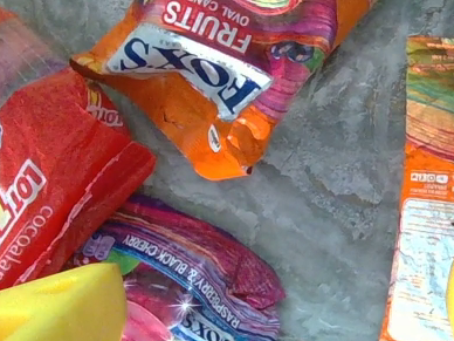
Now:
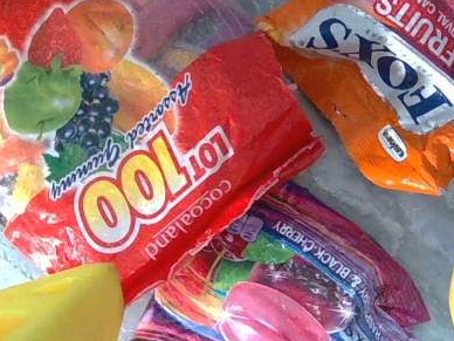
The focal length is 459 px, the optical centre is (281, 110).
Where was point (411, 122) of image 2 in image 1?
[228, 113]
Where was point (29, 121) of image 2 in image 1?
out of view
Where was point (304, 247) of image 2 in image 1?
[148, 253]
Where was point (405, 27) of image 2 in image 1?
[192, 29]
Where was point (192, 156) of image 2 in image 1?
[12, 192]
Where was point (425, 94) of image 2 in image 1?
[239, 84]
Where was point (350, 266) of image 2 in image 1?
[188, 261]
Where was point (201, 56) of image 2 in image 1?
[7, 102]
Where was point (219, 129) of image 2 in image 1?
[29, 162]
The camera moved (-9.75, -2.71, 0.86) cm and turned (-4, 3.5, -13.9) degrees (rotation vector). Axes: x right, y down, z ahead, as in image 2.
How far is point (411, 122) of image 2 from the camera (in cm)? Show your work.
In image 1: (228, 113)
Lens distortion: small
With the camera's turn undone = (228, 113) rotated by (4, -3.5, 13.9) degrees = (204, 65)
Parallax in x = 204 - 411 = -207 px
Pixels from centre = 204 - 281 = -77 px
Depth = (focal length × move right - pixels from centre × move ahead) / parallax = (459 × (-9.75) - (-77) × 0.86) / (-207) = (-4475.25 - (-66.22)) / (-207) = -4409.03 / (-207) = 21.3 cm
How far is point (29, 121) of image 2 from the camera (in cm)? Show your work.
In image 1: out of view, so can't triangulate
Depth by eye ≈ 19.5 cm
